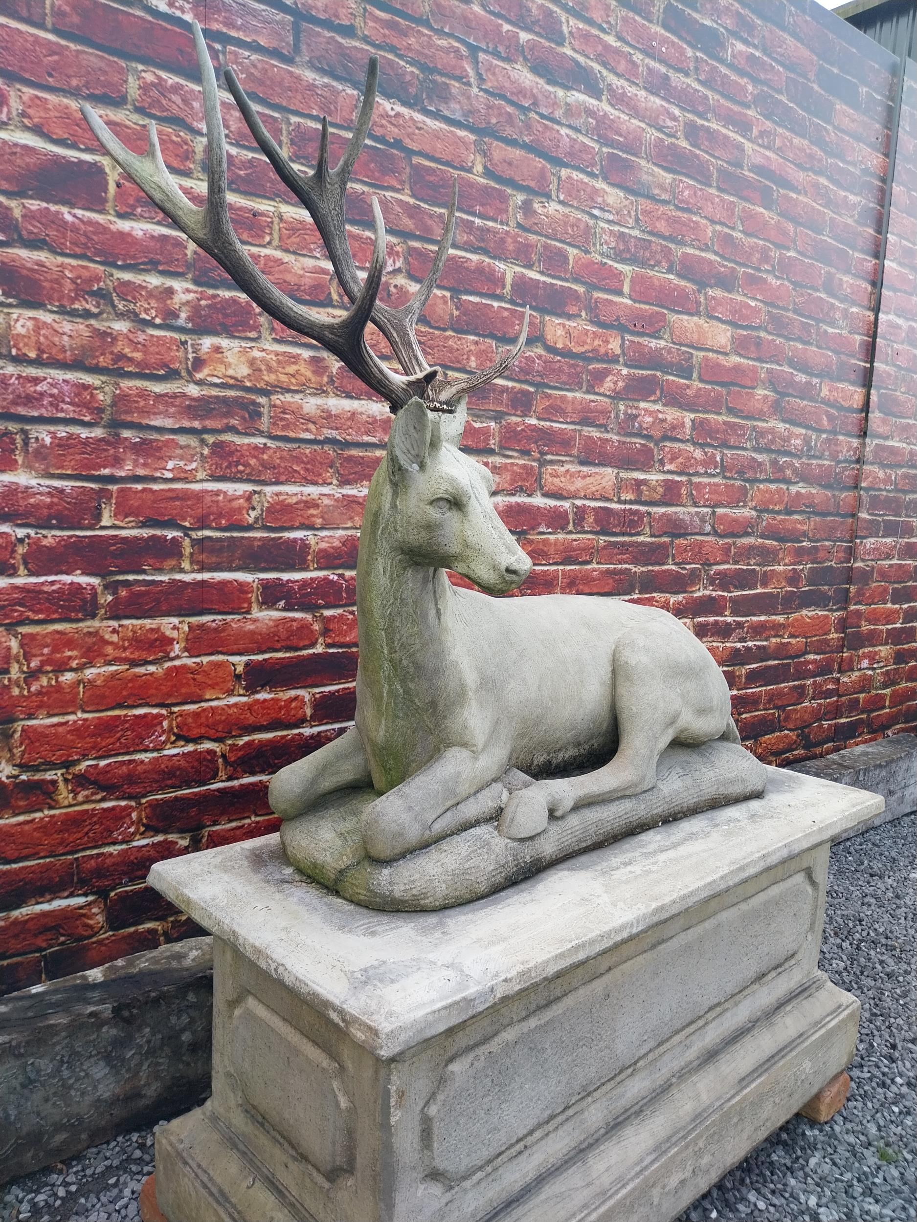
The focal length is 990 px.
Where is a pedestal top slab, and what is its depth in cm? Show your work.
Pixel: (498, 927)
Opposite edges: (204, 927), (877, 812)
Size in pixels = √((877 − 204)² + (927 − 812)²) = 683 px
True size ≈ 106.5 cm
Depth = focal length × true size ÷ size in pixels = 990 × 106.5 ÷ 683 = 154.4 cm
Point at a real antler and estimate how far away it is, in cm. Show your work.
Pixel: (331, 231)
Opposite edges: (82, 106), (471, 389)
Size in pixels = √((471 − 82)² + (389 − 106)²) = 481 px
True size ≈ 75.9 cm
Depth = focal length × true size ÷ size in pixels = 990 × 75.9 ÷ 481 = 156.2 cm
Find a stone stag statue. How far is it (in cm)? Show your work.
Pixel: (438, 633)
Opposite edges: (193, 28), (566, 853)
Size in pixels = √((566 − 193)² + (853 − 28)²) = 905 px
True size ≈ 153.8 cm
Depth = focal length × true size ÷ size in pixels = 990 × 153.8 ÷ 905 = 168.2 cm
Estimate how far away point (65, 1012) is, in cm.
186.5
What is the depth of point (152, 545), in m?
2.023
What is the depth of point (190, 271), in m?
2.017
